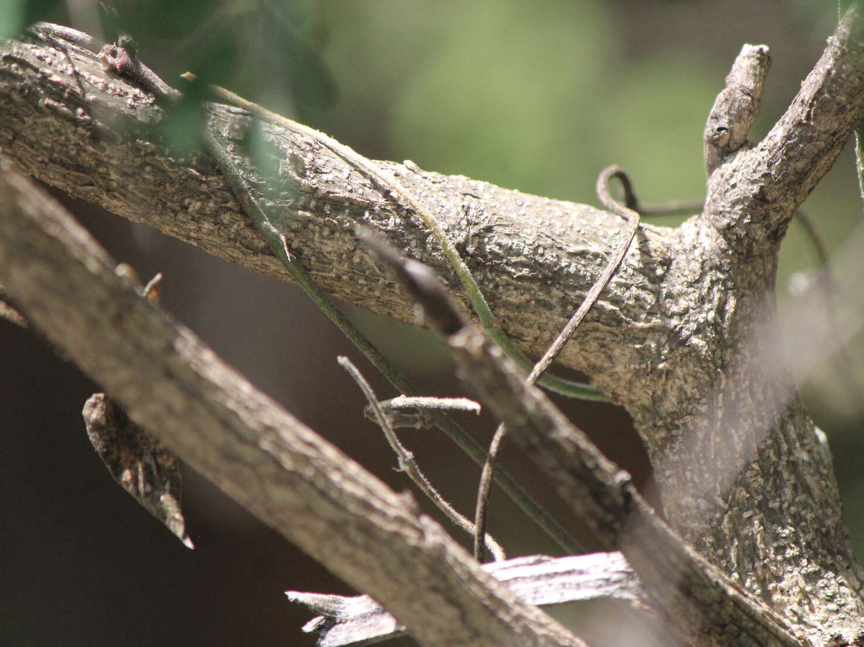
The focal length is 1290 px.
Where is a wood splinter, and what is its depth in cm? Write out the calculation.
Position in the image: (736, 106)
Opposite edges: (707, 174), (760, 44)
Span in the image = √((760 − 707)² + (174 − 44)²) = 140 px
Actual span ≈ 5.0 cm
Depth = focal length × actual span ÷ span in the image = 1290 × 5.0 ÷ 140 = 46.1 cm
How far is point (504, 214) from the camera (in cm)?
45.5
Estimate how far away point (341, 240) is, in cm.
43.6
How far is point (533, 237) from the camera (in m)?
0.452
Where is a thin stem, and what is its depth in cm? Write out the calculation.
Position in the image: (374, 351)
Opposite edges: (204, 142), (570, 553)
Span in the image = √((570 − 204)² + (553 − 142)²) = 550 px
Actual span ≈ 18.2 cm
Depth = focal length × actual span ÷ span in the image = 1290 × 18.2 ÷ 550 = 42.7 cm
